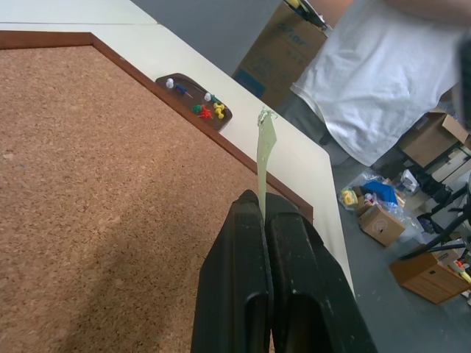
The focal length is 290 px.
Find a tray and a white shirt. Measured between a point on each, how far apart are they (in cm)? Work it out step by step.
Tray: at (193, 99), depth ≈ 33.6 cm
White shirt: at (383, 73), depth ≈ 65.8 cm
Offset across the image ≈ 41.7 cm
Depth offset = 65.8 - 33.6 = 32.2 cm
Total distance = √(offset across the image² + depth offset²) = √(41.7² + 32.2²) = 52.7 cm
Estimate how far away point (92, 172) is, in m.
0.171
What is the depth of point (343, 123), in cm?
72.8
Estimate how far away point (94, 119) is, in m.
0.207
